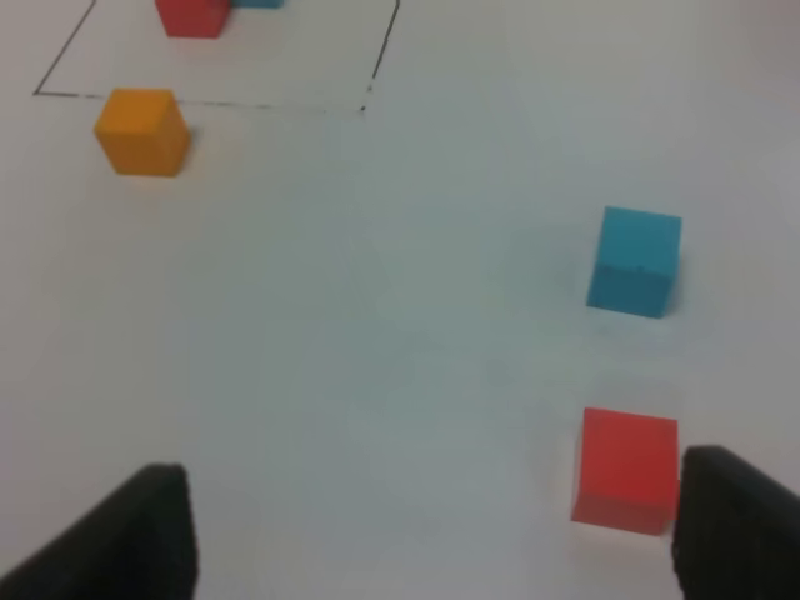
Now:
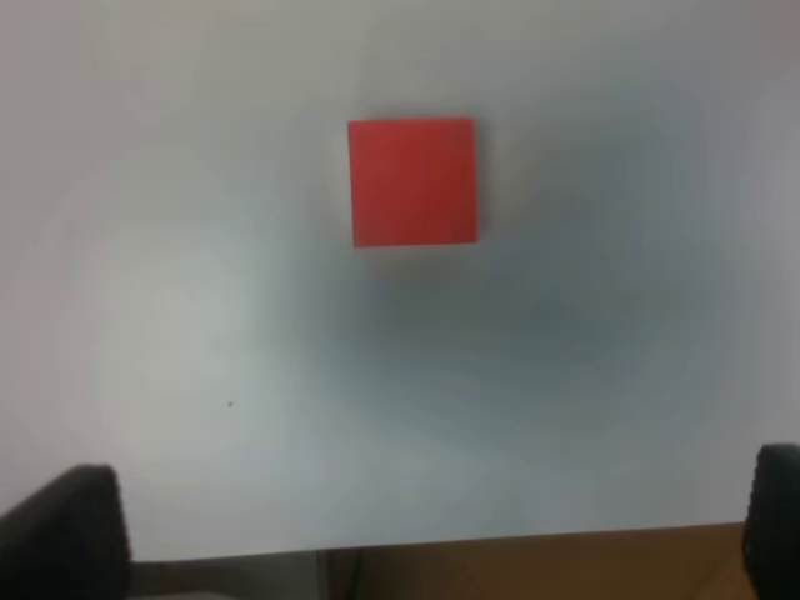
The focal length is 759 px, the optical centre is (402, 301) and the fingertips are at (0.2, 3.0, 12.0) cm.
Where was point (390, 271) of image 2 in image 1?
[594, 553]
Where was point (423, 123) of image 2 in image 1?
[639, 416]
